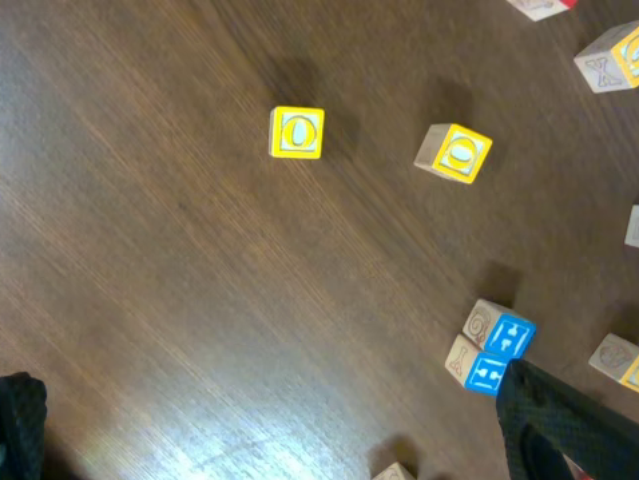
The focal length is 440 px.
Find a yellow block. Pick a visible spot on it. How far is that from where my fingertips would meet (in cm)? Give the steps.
Where the fingertips would meet: at (253, 396), depth ≈ 9.5 cm
Yellow block: at (294, 121), depth ≈ 26.6 cm
Forward = object depth - fingertip depth = 26.6 - 9.5 = 17.1 cm
Right of the fingertips ≈ 2.3 cm
Down from the fingertips ≈ -10.8 cm
Straight-line distance = √(forward² + right² + down²) = √(17.1² + 2.3² + (-10.8)²) = 20.4 cm
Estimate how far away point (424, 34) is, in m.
0.289
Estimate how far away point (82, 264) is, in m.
0.309
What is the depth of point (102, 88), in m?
0.284
